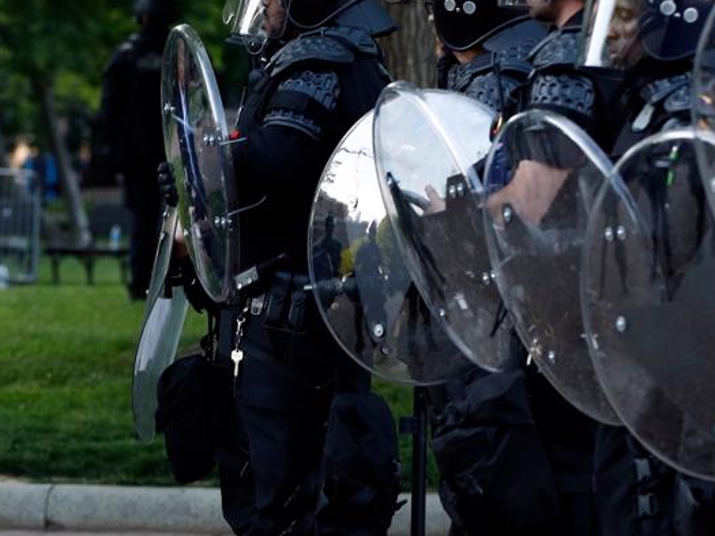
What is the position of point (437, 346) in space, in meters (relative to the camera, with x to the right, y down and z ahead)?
(0.18, 0.18, 10.64)

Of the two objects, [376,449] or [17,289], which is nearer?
[376,449]

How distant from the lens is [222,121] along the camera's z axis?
36.7ft

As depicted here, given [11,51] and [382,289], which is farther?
[11,51]

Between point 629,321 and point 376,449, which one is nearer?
point 629,321

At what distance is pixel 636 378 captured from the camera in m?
8.81

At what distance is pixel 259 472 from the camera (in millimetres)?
11468

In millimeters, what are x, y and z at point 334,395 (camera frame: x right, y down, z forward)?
(-56, 308, 11415)

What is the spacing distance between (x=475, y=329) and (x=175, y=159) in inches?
67.0

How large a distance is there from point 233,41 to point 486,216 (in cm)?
243

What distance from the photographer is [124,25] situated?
69238mm

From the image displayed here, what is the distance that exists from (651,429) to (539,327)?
72cm

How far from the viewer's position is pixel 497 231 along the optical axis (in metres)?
9.54

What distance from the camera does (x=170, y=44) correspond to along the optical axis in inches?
470

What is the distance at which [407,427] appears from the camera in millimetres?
12172

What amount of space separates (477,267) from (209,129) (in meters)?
1.36

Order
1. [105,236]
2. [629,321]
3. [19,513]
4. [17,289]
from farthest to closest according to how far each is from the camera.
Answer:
[105,236]
[17,289]
[19,513]
[629,321]

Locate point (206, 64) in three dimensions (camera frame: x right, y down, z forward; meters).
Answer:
(-0.36, -0.49, 11.32)

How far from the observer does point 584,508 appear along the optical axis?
1080 centimetres

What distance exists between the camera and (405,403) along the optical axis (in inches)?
927

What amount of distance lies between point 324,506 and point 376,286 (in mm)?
703

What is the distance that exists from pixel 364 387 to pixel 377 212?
92 centimetres

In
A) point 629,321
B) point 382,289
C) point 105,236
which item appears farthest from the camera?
point 105,236
